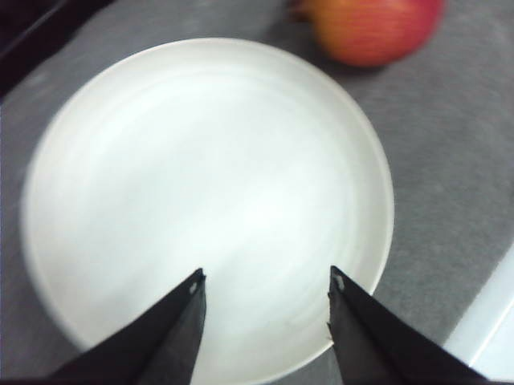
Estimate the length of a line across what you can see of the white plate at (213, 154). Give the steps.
True span ~ 21.0 cm
Opposite edges: (36, 151), (384, 264)
Span in pixels = sqrt((384 - 36)**2 + (264 - 151)**2) = 366 px
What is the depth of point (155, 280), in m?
0.22
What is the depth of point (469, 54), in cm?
25.8
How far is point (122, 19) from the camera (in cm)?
26.7
